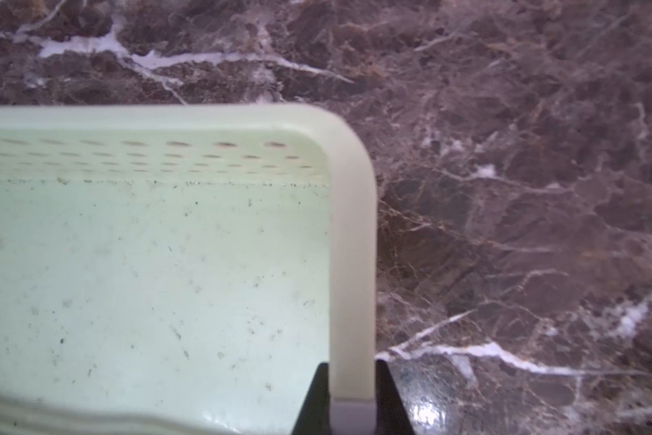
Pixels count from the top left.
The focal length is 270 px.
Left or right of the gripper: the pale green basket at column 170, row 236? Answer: Left, that's it.
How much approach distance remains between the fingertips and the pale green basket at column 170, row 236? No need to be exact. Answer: 8 centimeters in the pointing direction.
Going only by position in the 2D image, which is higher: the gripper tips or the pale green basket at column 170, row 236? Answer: The pale green basket at column 170, row 236 is higher in the 2D image.
